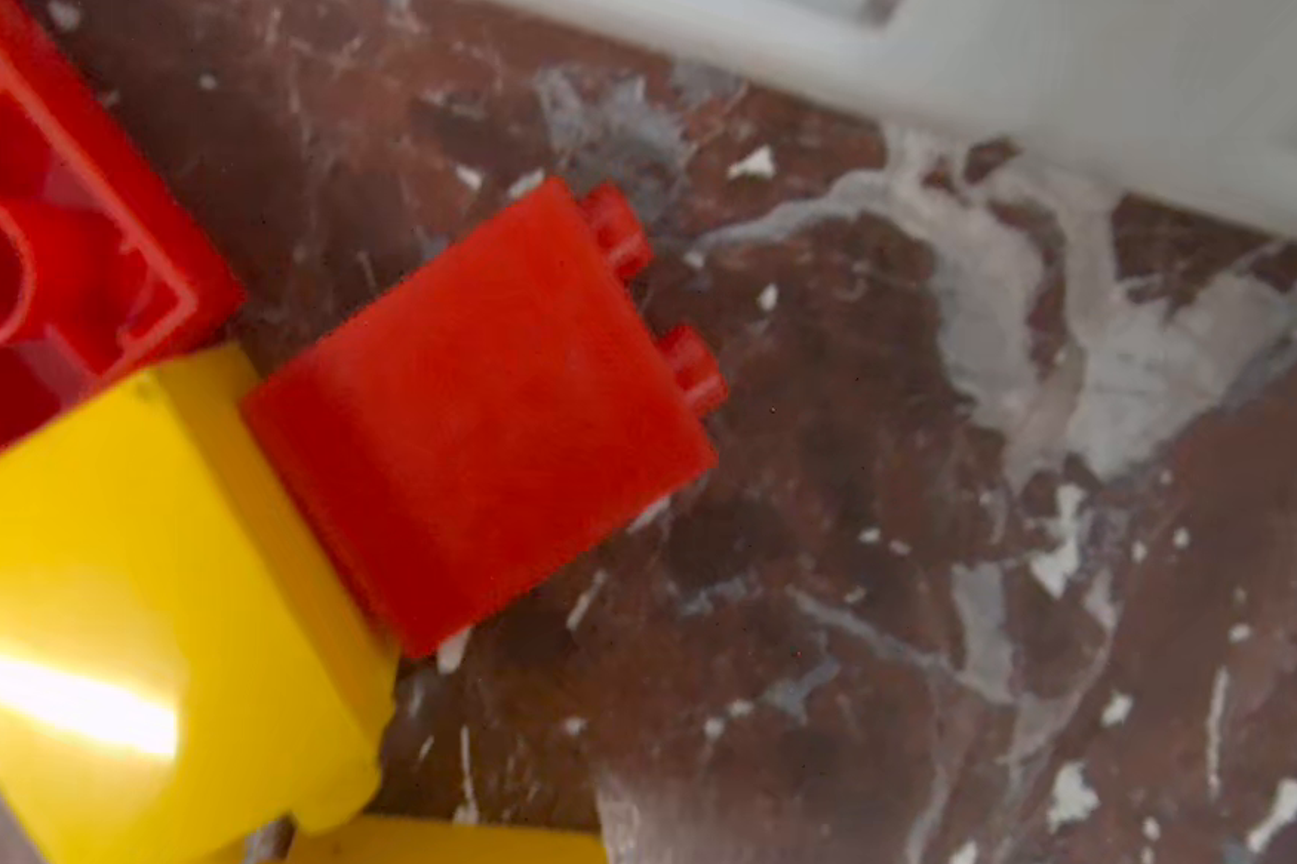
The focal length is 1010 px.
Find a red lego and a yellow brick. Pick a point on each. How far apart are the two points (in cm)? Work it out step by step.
Red lego: at (488, 420), depth: about 10.1 cm
Yellow brick: at (153, 661), depth: about 8.9 cm
Difference in the image plane: about 3.6 cm
Depth difference = 10.1 - 8.9 = 1.2 cm
Total distance = sqrt(difference in the image plane^2 + depth difference^2) = sqrt(3.6^2 + 1.2^2) = 3.8 cm
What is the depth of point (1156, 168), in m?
0.081
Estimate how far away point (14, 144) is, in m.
0.098
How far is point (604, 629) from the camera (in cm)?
12.3
